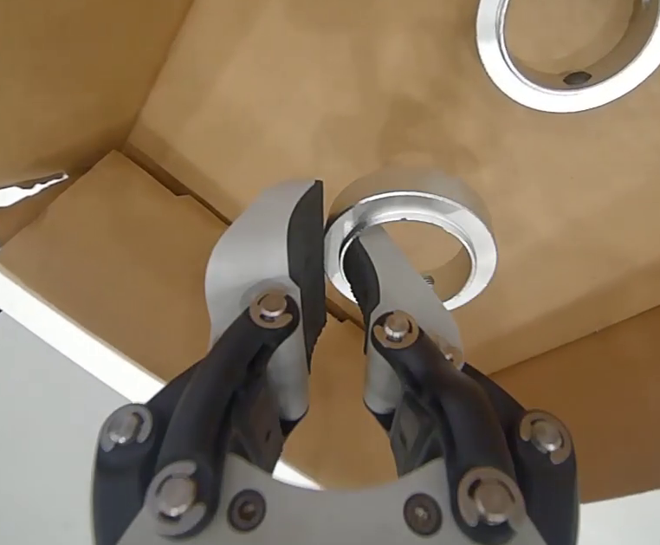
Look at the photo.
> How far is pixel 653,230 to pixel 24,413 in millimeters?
639
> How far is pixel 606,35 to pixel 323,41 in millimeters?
83
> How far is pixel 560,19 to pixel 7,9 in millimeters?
145
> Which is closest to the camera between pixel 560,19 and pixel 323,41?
pixel 560,19
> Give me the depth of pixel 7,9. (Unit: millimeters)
92
